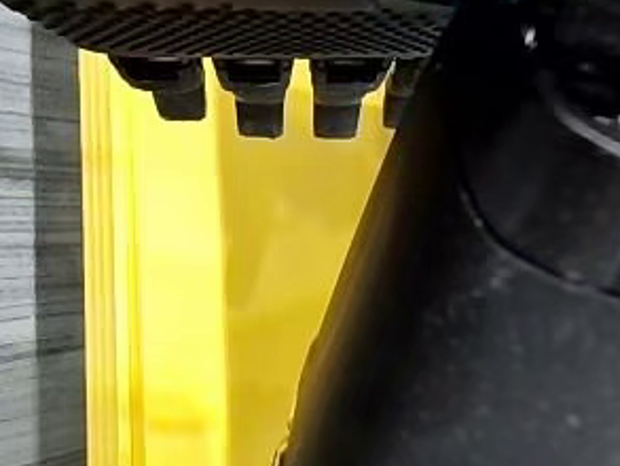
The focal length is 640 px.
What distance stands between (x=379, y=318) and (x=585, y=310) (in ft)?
0.079

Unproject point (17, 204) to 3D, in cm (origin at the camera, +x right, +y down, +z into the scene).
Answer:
(-27.1, -2.8, 59.8)

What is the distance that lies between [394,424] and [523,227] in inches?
1.25

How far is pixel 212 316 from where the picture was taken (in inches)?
21.80

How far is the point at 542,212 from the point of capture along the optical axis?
68mm

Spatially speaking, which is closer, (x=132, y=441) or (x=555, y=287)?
(x=555, y=287)

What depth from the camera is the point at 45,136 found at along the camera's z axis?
2.022ft

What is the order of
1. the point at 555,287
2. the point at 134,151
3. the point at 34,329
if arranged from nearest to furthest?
the point at 555,287
the point at 134,151
the point at 34,329

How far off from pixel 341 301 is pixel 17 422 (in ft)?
1.964

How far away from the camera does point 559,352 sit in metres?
0.075

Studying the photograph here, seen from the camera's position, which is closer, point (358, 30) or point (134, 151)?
point (358, 30)

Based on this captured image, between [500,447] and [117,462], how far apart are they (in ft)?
1.601

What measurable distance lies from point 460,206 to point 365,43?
32 mm

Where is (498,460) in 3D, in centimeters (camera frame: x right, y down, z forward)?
(2.3, 2.8, 8.3)

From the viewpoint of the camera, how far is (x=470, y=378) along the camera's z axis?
0.079 metres

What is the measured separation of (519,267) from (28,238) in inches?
23.86

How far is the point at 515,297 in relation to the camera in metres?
0.073

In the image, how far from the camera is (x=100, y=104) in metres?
0.516

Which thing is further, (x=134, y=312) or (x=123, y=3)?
(x=134, y=312)

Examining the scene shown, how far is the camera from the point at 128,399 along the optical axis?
1.669ft

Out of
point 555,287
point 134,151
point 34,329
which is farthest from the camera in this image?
point 34,329

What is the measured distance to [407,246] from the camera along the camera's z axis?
0.253 ft

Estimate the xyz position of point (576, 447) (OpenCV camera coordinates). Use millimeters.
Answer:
(32, 26, 80)
